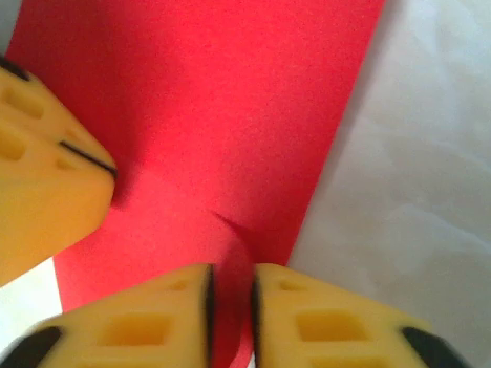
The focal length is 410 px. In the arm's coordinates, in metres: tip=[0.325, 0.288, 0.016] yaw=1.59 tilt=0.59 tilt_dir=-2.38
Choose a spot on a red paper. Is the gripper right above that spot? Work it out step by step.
Red paper: pixel (201, 7)
Going straight down, the gripper lands at: (240, 278)
Error right in the image ≈ -0.009 m
Error up in the image ≈ 0.064 m
Image right, in the arm's axes = (cos(yaw), sin(yaw)) = (cos(1.59), sin(1.59)) = (-0.019, 1.000)
Image up, in the arm's axes = (-sin(yaw), cos(yaw)) = (-1.000, -0.019)
Move = error right × image right + error up × image up = -0.009 × (-0.019, 1.000) + 0.064 × (-1.000, -0.019) = (-0.064, -0.010) m
Target = tip + move = (0.325, 0.288) + (-0.064, -0.010) = (0.261, 0.278) m
Distance to move = √((-0.064)² + (-0.010)²) = 0.065 m
Lined up (within 0.02 m)? 0.065 ≥ 0.02, so no
